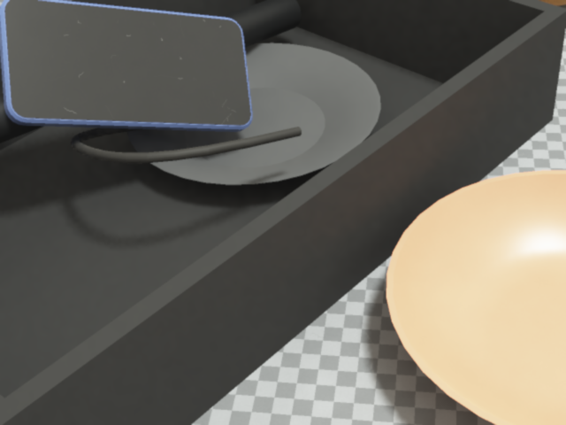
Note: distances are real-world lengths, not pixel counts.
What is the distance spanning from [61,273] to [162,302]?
14.3 centimetres

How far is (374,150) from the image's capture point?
0.418 meters

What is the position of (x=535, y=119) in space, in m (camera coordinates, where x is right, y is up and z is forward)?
(0.151, 0.056, 0.538)

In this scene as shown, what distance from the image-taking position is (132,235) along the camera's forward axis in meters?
0.496

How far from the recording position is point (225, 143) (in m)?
0.453

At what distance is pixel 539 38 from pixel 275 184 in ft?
0.554

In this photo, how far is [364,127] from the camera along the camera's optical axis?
1.738 feet

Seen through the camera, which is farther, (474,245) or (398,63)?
(398,63)

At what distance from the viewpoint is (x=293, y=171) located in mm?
504

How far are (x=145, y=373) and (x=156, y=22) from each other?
232mm

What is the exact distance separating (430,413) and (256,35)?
0.997ft

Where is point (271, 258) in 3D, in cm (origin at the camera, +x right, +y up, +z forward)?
(-0.5, -2.0, 39.1)

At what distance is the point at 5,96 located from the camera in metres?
0.462

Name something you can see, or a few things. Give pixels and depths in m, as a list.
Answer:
- phone (122,67): 0.496 m

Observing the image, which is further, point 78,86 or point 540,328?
point 78,86

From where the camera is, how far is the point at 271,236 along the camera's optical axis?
1.260 feet

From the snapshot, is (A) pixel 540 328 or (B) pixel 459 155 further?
(B) pixel 459 155

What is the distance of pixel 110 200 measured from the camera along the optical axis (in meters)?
0.522
